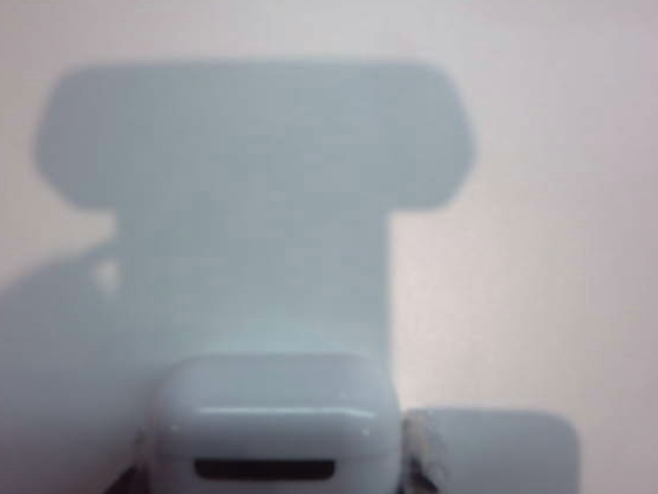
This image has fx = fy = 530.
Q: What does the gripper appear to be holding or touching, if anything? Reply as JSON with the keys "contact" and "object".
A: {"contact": true, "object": "glossy white rounded object with a dark slot"}
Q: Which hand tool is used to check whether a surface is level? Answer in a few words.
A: A spirit level
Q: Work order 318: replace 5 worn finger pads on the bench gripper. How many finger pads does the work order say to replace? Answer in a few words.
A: 5 finger pads
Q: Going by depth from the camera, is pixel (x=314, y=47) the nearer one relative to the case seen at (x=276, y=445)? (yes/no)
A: No.
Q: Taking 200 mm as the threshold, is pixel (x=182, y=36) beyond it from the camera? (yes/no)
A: No.
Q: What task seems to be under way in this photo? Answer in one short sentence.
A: The gripper seems to be picking up or placing a small object over a plain pale surface.
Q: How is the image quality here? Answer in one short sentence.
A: The picture is soft and blurry, with shadows falling across a pale background.
